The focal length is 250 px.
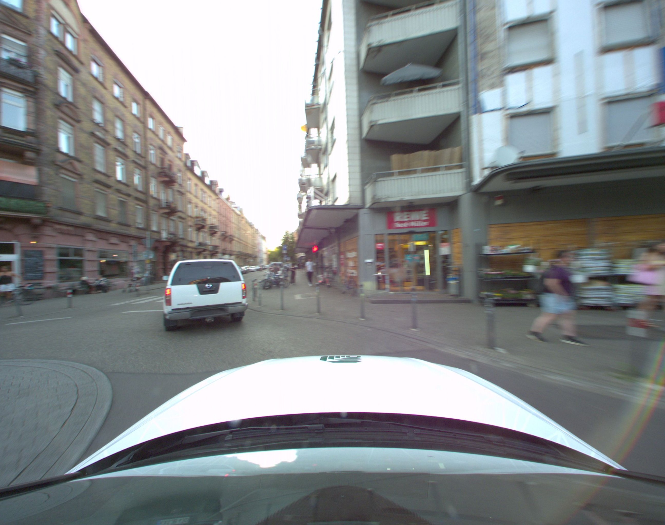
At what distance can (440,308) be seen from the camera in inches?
277

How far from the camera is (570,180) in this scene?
23.2 ft

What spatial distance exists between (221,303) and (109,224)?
20.3 m

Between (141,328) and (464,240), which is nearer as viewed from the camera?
(141,328)

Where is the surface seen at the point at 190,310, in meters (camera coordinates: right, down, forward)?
(-3.28, 1.09, 5.57)

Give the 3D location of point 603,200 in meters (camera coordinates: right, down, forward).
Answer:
(7.60, -1.70, 7.10)

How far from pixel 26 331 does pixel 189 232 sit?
3197 centimetres

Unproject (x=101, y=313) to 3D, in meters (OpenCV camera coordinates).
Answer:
(-8.79, 1.93, 9.30)

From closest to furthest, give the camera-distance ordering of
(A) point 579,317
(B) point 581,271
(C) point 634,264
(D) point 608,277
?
1. (C) point 634,264
2. (A) point 579,317
3. (B) point 581,271
4. (D) point 608,277

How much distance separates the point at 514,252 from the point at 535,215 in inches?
58.8

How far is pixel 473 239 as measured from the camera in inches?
309

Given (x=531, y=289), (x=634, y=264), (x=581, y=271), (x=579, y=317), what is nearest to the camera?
(x=531, y=289)

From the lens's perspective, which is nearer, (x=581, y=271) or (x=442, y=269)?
(x=581, y=271)

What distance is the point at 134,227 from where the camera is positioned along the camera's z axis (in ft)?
73.3

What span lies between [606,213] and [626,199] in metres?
0.59

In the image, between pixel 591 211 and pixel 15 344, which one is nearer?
pixel 15 344

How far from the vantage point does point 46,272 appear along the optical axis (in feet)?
46.1

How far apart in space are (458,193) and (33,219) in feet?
68.1

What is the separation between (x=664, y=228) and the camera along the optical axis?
22.3 feet

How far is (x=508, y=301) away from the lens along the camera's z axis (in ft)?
24.8

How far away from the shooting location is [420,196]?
8.52 m

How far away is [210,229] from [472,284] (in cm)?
4402

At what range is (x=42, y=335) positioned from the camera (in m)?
6.12
